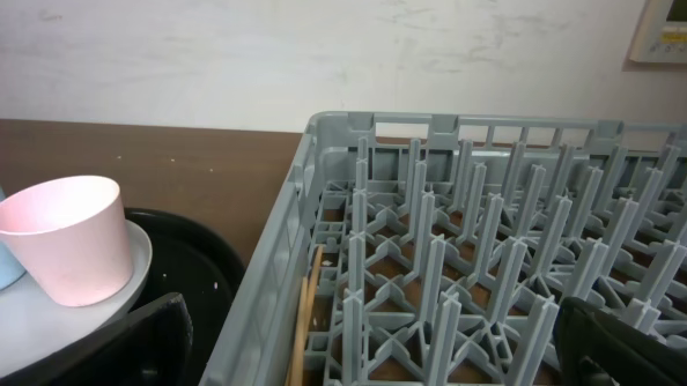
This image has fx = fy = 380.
The side-to-side move that centers the gripper on the pink cup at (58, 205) is 25.0cm to the left.
Measured along the approach axis, the fingertips are short of the pink cup by 18.9cm.
